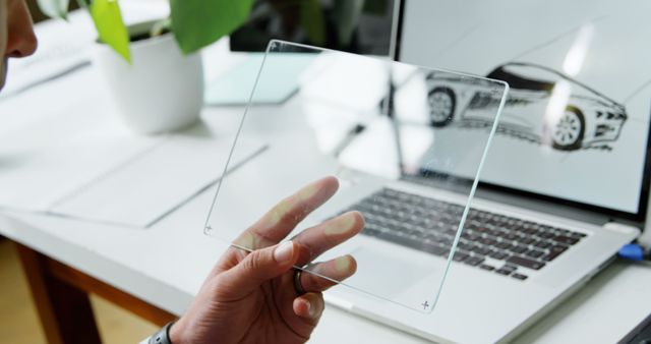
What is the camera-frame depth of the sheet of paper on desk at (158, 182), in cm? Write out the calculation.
Edge pixels: (51, 211), (264, 145)
Real span across the line of sight ≈ 30.5 cm
Span in pixels = √((264 - 51)² + (211 - 145)²) = 223 px
Focal length ≈ 780 px
Distance = focal length · real span / span in pixels = 780 · 30.5 / 223 = 106.7 cm
